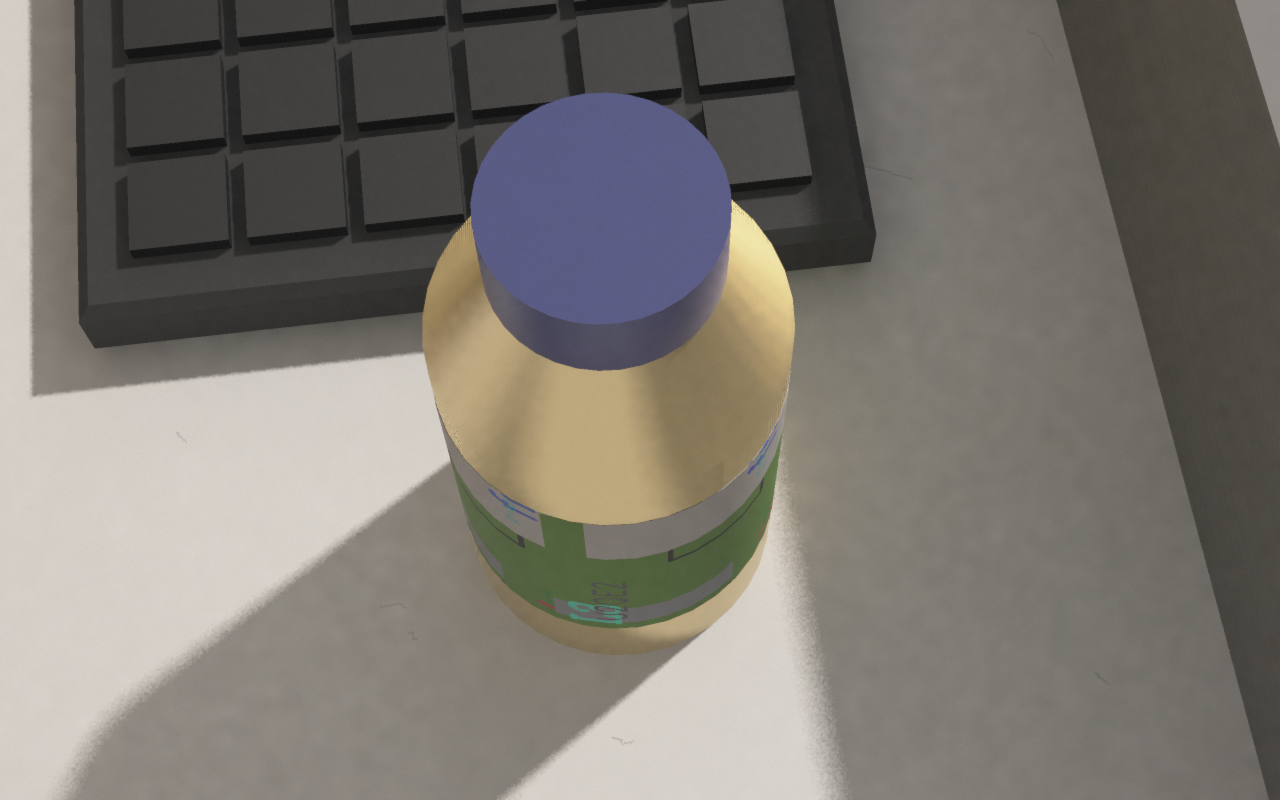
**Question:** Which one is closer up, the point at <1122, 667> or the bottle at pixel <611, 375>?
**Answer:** the bottle at pixel <611, 375>

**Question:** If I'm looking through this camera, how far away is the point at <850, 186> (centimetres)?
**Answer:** 33.9 cm

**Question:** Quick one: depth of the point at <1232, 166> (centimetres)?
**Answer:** 29.1 cm

